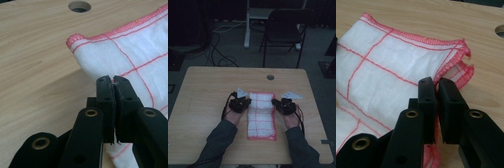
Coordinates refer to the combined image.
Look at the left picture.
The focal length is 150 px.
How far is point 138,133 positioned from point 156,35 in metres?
0.106

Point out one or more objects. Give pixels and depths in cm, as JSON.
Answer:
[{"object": "cloth", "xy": [145, 52], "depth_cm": 12.4}]

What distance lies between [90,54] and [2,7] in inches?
11.96

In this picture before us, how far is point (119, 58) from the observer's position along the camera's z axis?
112 millimetres

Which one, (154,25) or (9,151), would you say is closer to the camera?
(154,25)

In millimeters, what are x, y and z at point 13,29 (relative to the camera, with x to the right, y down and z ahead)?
(-124, -98, 280)

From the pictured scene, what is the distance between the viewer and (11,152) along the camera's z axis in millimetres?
164

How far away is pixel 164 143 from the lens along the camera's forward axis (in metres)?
0.051

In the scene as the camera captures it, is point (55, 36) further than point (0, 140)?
Yes

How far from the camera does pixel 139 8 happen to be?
337mm

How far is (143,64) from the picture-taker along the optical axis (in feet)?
0.380

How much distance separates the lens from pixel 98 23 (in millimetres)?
299

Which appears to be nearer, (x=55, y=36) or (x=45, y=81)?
(x=45, y=81)

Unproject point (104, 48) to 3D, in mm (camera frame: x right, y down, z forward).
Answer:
(15, -26, 111)

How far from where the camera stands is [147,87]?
0.106 m

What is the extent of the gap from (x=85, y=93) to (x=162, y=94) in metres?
0.113

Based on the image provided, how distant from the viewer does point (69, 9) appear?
0.324 metres

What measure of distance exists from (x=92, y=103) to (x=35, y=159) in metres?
0.042
